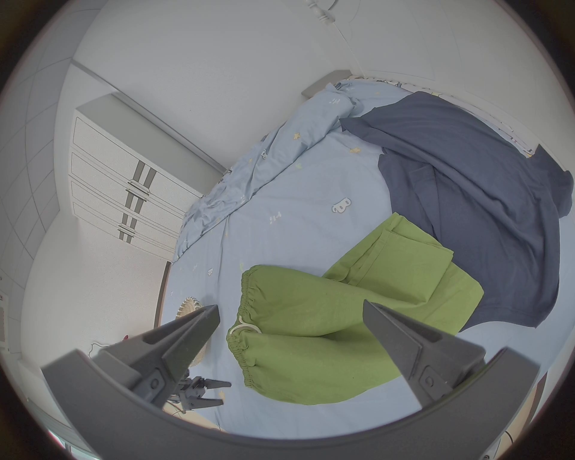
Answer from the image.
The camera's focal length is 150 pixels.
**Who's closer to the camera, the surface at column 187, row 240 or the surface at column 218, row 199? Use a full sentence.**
Of the two, the surface at column 187, row 240 and the surface at column 218, row 199, the one nearest the camera is the surface at column 218, row 199.

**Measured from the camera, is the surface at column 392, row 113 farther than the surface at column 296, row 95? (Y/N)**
N

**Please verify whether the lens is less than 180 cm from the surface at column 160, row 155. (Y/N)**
Y

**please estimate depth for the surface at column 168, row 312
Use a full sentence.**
The surface at column 168, row 312 appears at a camera distance of 82.5 cm.

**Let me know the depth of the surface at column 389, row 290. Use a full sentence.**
The surface at column 389, row 290 appears at a camera distance of 22.0 cm.

